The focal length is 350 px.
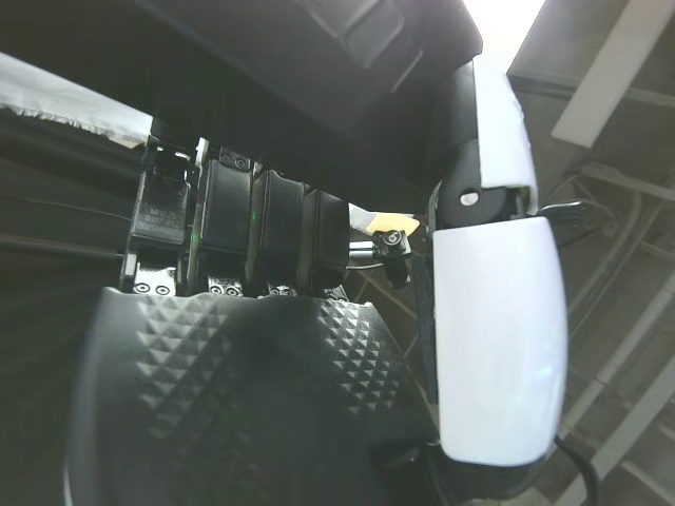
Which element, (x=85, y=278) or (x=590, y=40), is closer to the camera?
(x=85, y=278)

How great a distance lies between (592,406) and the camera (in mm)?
2178

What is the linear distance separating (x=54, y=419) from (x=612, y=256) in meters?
2.536

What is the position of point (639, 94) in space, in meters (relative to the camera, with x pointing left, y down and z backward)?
(-1.550, -0.982, -1.801)

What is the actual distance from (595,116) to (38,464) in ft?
8.098

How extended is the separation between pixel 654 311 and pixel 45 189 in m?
2.613

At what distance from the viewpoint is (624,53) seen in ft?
5.590

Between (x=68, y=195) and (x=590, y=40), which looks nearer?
(x=68, y=195)

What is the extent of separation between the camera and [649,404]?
6.477 feet

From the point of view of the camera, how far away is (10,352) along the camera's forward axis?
41.6 centimetres

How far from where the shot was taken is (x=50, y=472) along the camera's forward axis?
0.397 m

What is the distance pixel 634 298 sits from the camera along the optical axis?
2.003 meters

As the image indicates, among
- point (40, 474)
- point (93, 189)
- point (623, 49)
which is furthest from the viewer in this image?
point (623, 49)

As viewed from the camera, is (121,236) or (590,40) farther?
(590,40)

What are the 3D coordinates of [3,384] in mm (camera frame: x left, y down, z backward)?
(409, 125, -399)

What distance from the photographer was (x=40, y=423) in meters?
0.412

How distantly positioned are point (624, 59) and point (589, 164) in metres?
0.538

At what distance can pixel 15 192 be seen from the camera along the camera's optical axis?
1.537ft

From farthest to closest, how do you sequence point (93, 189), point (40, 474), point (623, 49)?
point (623, 49) → point (93, 189) → point (40, 474)

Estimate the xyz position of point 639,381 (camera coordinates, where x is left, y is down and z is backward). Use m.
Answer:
(-1.720, 0.606, -2.018)

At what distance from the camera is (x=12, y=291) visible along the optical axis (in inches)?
17.26

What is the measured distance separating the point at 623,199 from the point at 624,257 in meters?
0.334

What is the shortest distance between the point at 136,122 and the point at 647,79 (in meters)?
2.428
